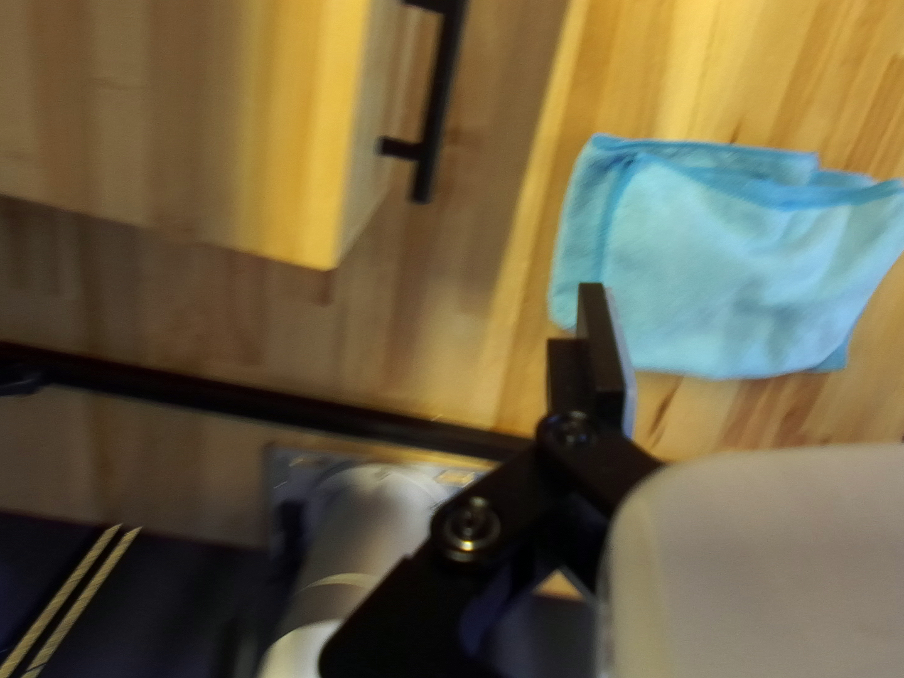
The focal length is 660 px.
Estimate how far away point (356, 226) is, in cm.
33.7
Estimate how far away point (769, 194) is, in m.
0.418
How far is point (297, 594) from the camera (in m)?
0.451
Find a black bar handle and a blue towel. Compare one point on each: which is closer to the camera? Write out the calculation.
Black bar handle: at (421, 151), depth ≈ 35.4 cm
Blue towel: at (739, 243), depth ≈ 40.7 cm
Depths: 35.4 < 40.7
Answer: black bar handle
